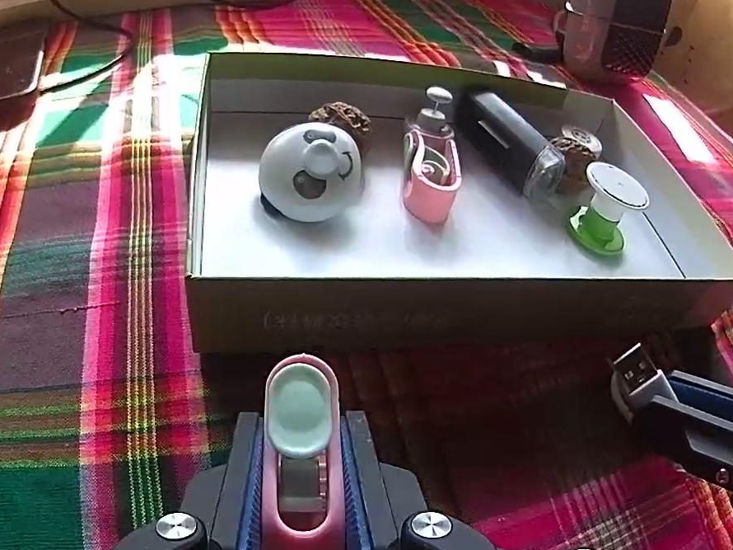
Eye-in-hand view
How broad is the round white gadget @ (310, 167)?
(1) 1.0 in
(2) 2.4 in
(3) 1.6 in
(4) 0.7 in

(3) 1.6 in

